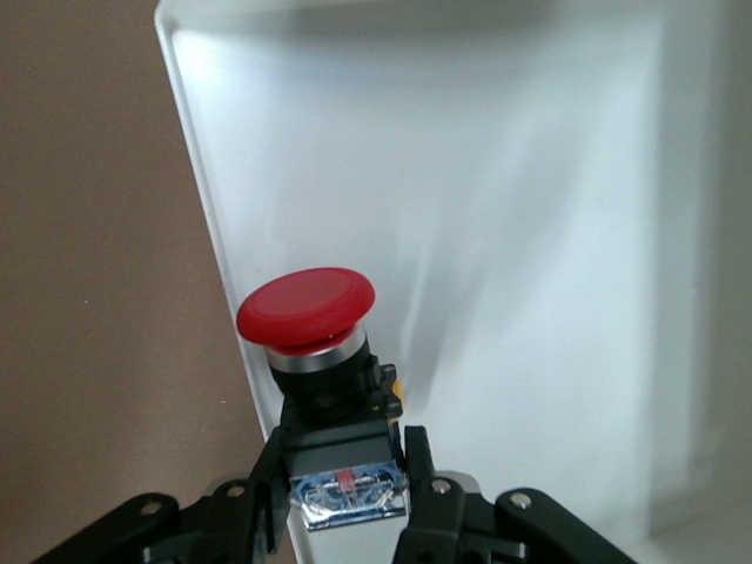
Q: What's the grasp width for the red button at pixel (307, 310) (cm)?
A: 4 cm
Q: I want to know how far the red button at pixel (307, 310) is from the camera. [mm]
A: 131 mm
